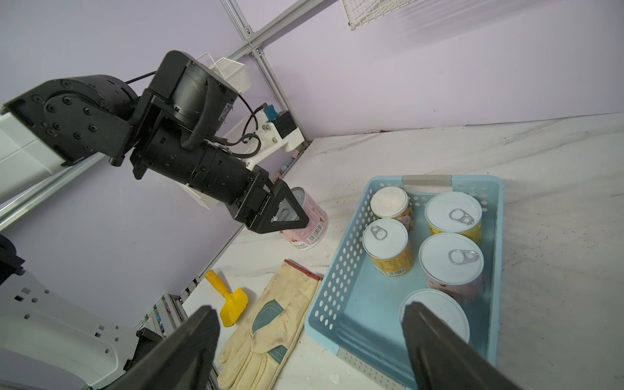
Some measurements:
the basket located at (324,297) offset from gripper (L/R) (m; count right as positive)	0.024
the basket located at (324,297) forward separation from fingertips along the approach axis (m)	0.176
